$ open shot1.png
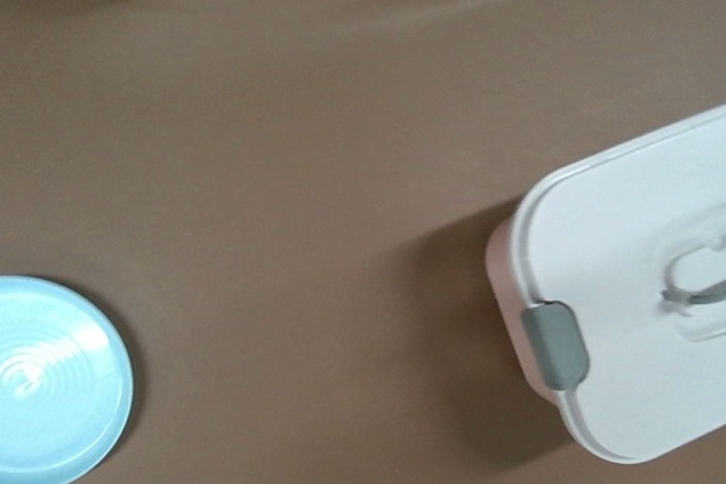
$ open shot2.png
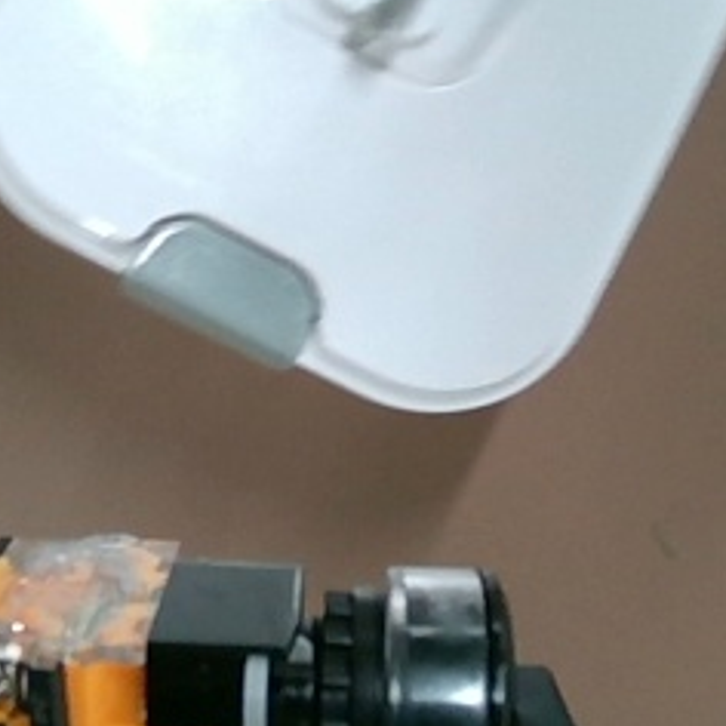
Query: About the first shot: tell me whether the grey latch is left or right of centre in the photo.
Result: right
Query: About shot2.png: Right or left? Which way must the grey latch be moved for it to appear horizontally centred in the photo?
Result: right
